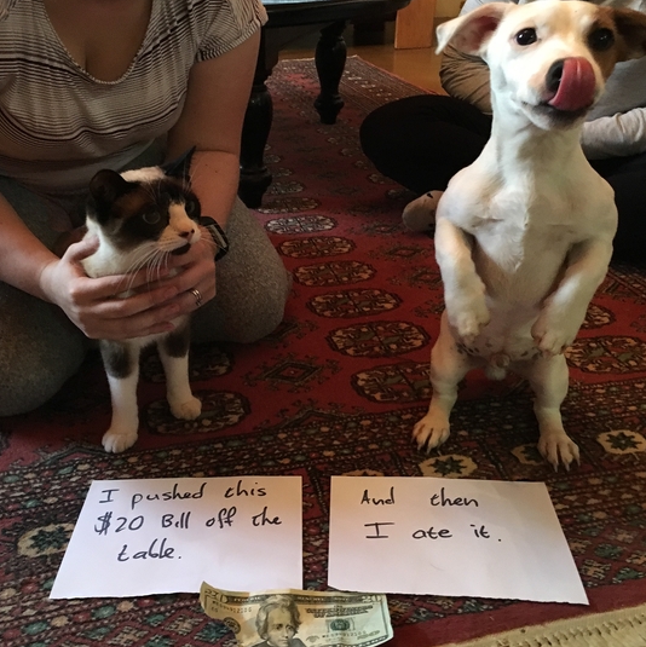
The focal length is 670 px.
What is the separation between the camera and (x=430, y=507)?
905 millimetres

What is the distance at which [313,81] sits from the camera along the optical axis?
2.99m

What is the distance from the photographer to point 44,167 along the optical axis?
105 centimetres

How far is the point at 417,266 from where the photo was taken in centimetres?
155

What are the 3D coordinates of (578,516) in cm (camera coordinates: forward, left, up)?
(90, -35, -26)

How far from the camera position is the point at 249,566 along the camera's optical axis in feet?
2.70

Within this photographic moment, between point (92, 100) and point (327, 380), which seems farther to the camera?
point (327, 380)

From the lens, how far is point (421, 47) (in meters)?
3.73

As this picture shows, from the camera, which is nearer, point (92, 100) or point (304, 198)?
point (92, 100)

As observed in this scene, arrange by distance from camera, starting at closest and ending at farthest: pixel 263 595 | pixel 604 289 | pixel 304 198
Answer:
pixel 263 595, pixel 604 289, pixel 304 198

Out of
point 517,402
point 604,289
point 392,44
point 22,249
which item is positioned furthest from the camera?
point 392,44

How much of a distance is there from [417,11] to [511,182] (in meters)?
3.20

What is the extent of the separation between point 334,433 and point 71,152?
0.59 meters

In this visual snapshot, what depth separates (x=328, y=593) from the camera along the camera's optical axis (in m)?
0.78

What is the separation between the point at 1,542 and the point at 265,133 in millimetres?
1165

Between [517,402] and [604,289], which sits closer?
[517,402]

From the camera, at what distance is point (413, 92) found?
2.79m

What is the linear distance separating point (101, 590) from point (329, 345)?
0.62 meters

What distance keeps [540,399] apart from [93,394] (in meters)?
0.72

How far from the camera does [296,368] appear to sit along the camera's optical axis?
3.97 ft

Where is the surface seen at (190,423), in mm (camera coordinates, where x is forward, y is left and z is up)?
(1071, 211, -160)

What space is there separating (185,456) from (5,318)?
347 mm

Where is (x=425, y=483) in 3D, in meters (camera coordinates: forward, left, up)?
(0.94, -0.14, -0.23)
